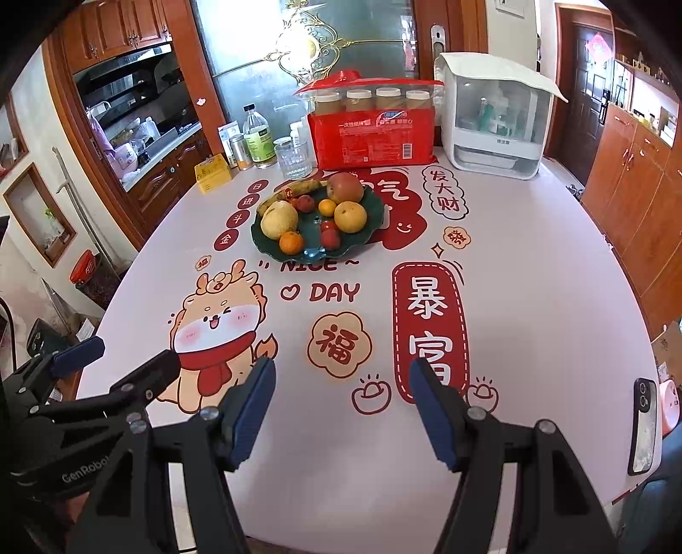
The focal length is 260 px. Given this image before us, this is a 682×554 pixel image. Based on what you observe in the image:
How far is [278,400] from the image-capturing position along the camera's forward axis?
0.29m

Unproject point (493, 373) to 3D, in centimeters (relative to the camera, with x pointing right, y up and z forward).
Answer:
(18.3, -9.7, 26.6)

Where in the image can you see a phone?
(644, 426)

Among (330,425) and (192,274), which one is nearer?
(330,425)

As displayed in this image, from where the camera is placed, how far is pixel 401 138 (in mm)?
504

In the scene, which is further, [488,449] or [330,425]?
[330,425]

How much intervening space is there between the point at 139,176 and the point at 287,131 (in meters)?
1.07

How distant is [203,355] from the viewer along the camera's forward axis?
1.092 ft

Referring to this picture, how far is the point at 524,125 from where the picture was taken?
1.276 ft

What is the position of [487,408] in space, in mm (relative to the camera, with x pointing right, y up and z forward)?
(166, -131, 243)

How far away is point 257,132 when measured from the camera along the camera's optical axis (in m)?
0.58

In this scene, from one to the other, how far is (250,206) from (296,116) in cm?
34.2

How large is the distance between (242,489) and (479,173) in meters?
0.76

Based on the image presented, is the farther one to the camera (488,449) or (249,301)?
(249,301)

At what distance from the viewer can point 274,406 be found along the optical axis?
11.07 inches

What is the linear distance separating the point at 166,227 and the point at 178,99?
1.89 metres

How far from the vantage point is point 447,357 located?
0.29 meters

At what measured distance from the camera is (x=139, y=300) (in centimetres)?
42.5
